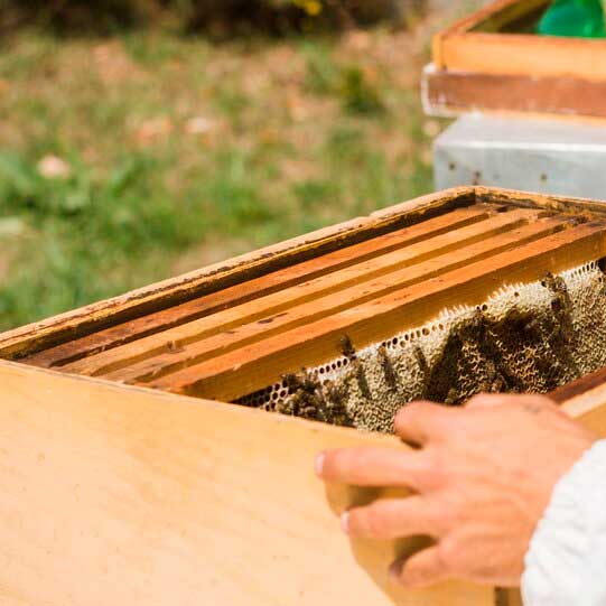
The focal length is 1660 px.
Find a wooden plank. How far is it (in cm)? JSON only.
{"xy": [318, 292], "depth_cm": 114.1}
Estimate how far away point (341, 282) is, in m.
1.152
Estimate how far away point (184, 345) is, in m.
1.061
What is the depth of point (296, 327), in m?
1.093
